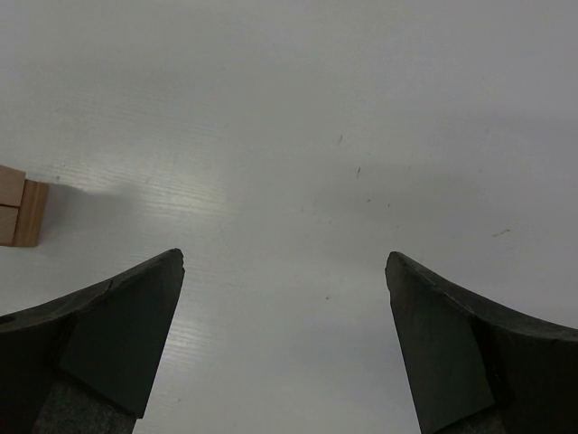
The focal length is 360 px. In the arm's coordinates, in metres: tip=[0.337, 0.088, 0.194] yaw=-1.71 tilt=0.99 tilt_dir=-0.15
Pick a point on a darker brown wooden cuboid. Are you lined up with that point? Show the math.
Darker brown wooden cuboid: at (23, 196)
Going straight down, the gripper lands at: (289, 257)
Gap right in the picture ≈ -0.228 m
Gap up in the picture ≈ 0.051 m
Picture right, in the arm's axes = (cos(yaw), sin(yaw)) = (cos(-1.71), sin(-1.71)) = (-0.139, -0.990)
Picture up, in the arm's axes = (-sin(yaw), cos(yaw)) = (0.990, -0.139)
Move = gap right × picture right + gap up × picture up = -0.228 × (-0.139, -0.990) + 0.051 × (0.990, -0.139) = (0.082, 0.219) m
New position = tip + move = (0.337, 0.088) + (0.082, 0.219) = (0.419, 0.307) m
Distance to move = √(0.082² + 0.219²) = 0.234 m
Lined up (within 0.02 m)? 0.234 ≥ 0.02, so no
